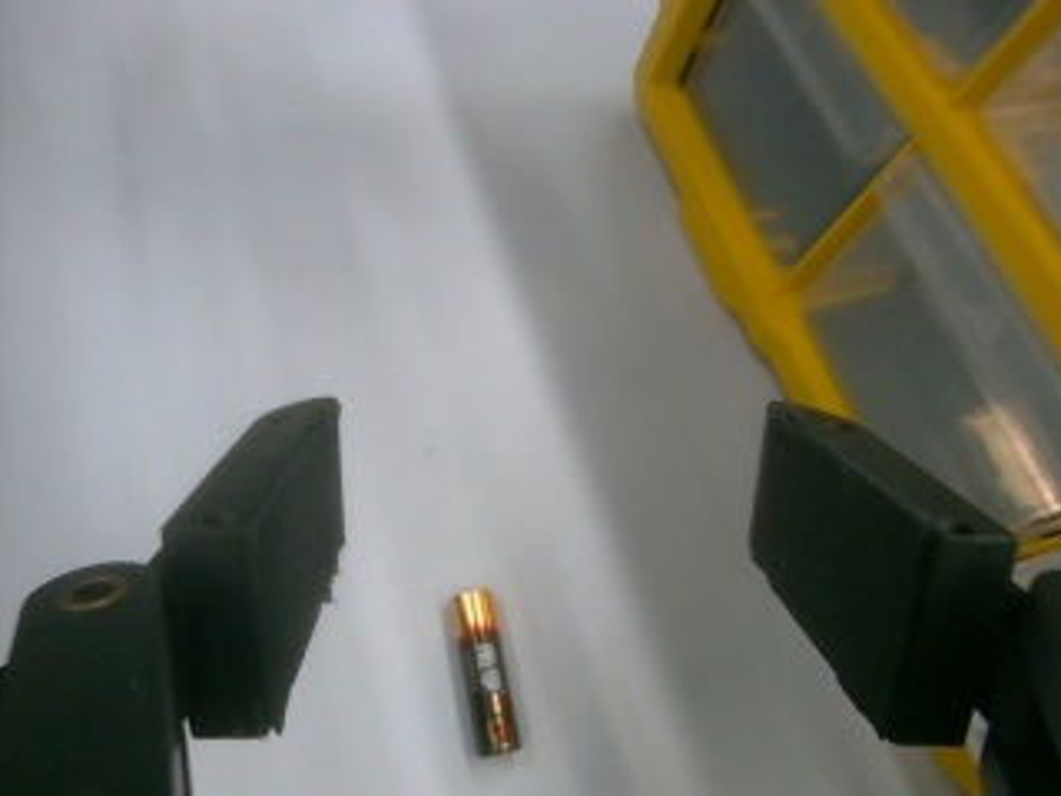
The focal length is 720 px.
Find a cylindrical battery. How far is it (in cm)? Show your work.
Position in the image: (475, 621)
Endpoints: (471, 590), (499, 754)
Span in the image = √((499 - 471)² + (754 - 590)²) = 166 px
Real span ≈ 4.8 cm
Depth = focal length · real span / span in the image = 720 · 4.8 / 166 = 20.8 cm
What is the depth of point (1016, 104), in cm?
19.6
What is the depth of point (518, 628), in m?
0.239
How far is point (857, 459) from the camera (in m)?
0.081
